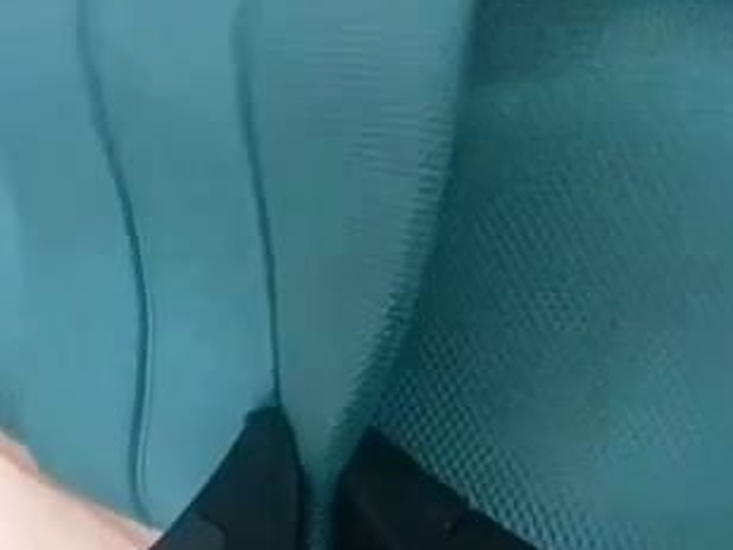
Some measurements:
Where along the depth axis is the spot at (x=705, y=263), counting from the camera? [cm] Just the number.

15

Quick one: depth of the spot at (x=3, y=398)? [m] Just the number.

0.16

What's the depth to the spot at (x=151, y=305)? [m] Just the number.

0.14

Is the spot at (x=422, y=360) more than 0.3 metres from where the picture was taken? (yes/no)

no

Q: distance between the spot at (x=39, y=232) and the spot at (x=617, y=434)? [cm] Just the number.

12

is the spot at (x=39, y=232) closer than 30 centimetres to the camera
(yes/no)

yes

